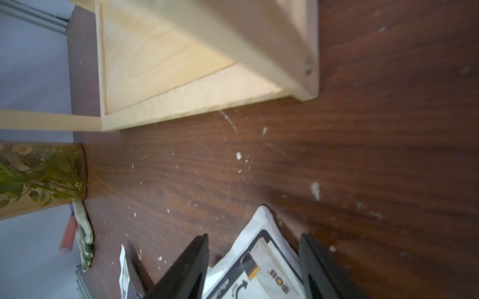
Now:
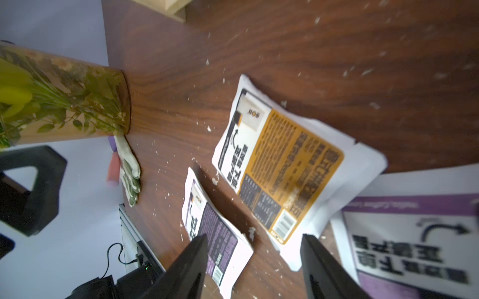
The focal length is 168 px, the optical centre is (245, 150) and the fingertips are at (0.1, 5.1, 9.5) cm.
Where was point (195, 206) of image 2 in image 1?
[124, 279]
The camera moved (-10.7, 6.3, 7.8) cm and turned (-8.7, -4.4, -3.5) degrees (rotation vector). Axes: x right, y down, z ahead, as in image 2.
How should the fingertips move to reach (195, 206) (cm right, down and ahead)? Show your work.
In image 1: (124, 279)
Lens distortion: small
Without the rotation = (124, 279) rotated by (8.7, 4.4, 3.5) degrees = (146, 232)
Shift in x = 146 - 195 = -49 px
Pixels from centre = 146 - 245 = -99 px
Depth = (focal length * move right - pixels from centre * move ahead) / shift = (168 * (-10.7) - (-99) * 7.8) / (-49) = (-1797.6 - (-772.2)) / (-49) = -1025.4 / (-49) = 20.9 cm
Right of the camera ~ -6.3 cm
Down from the camera ~ 6.5 cm
Offset = (right, down, depth) - fingertips = (-6.3, 6.5, 20.9) - (0.1, 5.1, 9.5) = (-6.4, 1.4, 11.4) cm
Between the fingers? no
